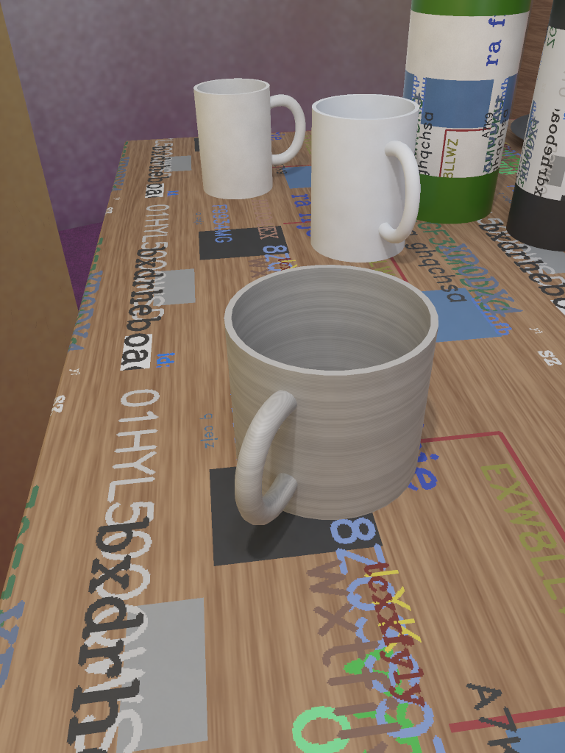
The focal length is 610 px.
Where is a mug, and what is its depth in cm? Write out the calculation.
Location: (363, 176)
Edges: (365, 94), (365, 262)
Size in pixels = 262 - 94 = 168 px
Physical size ~ 12.8 cm
Depth = focal length * physical size / size in pixels = 610 * 12.8 / 168 = 46.5 cm
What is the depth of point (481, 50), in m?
0.448
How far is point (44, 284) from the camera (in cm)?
73.0
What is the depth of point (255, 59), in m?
2.884
